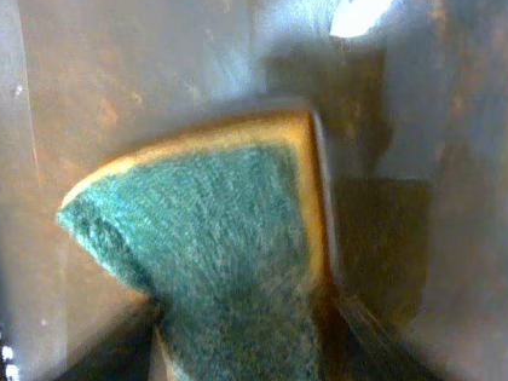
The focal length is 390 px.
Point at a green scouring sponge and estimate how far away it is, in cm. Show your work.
Pixel: (194, 217)
Opposite edges: (109, 271), (324, 247)
Apparent size = √((324 - 109)² + (271 - 247)²) = 216 px
Physical size ≈ 4.9 cm
Distance from the camera = focal length · physical size / apparent size = 390 · 4.9 / 216 = 8.8 cm
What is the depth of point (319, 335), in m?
0.08
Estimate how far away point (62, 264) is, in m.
0.12
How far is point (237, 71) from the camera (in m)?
0.09
